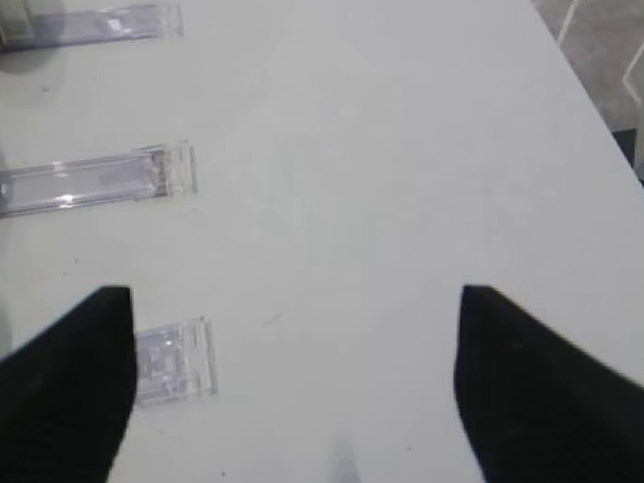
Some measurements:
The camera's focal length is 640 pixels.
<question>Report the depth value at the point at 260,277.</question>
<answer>330 mm</answer>
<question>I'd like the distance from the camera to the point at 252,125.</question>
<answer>390 mm</answer>
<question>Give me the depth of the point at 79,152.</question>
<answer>365 mm</answer>
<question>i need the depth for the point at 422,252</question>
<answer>346 mm</answer>
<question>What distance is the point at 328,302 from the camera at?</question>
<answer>324 mm</answer>
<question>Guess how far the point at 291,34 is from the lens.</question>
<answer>439 mm</answer>
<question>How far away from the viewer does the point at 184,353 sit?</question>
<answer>303 mm</answer>
